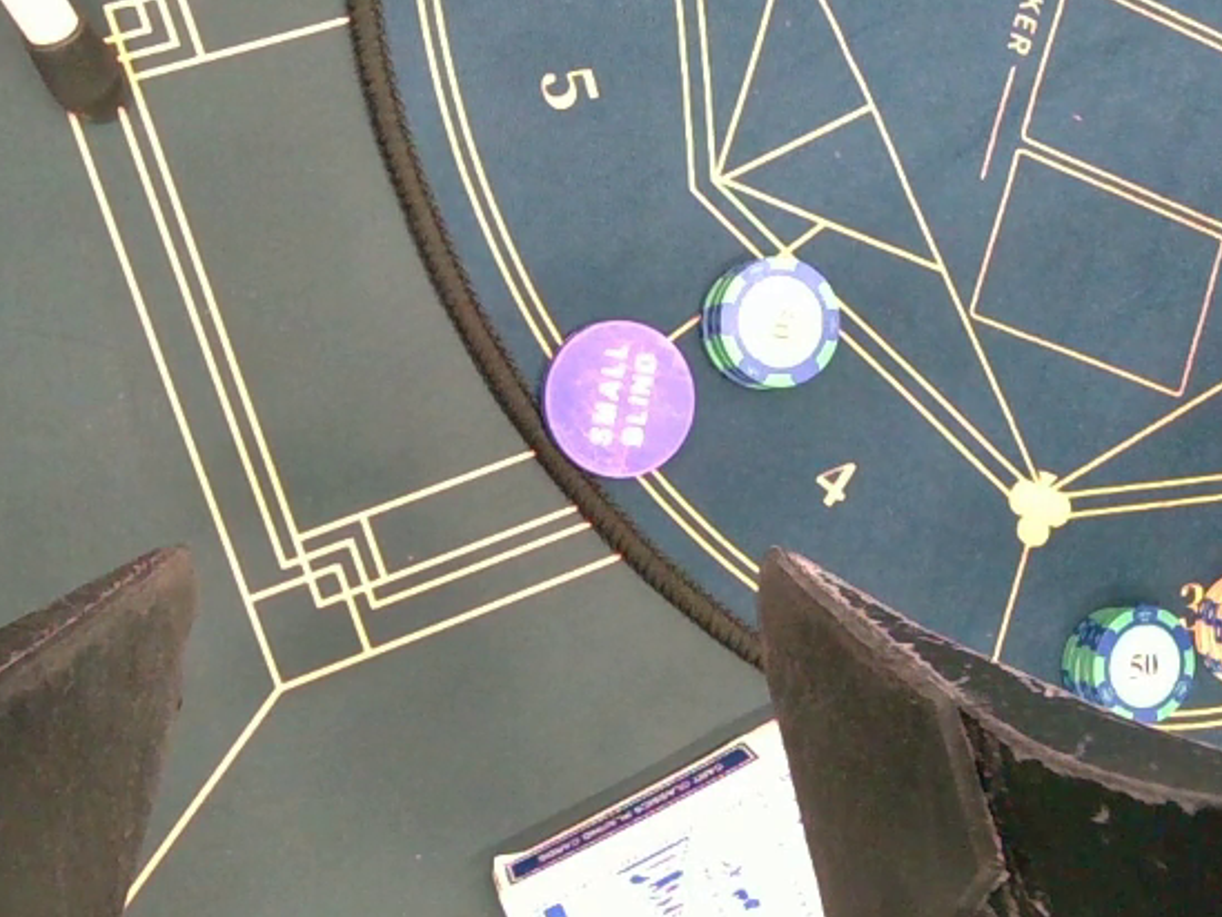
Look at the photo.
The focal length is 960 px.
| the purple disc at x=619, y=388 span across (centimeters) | 4.6 |
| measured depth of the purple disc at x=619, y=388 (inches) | 11.4 |
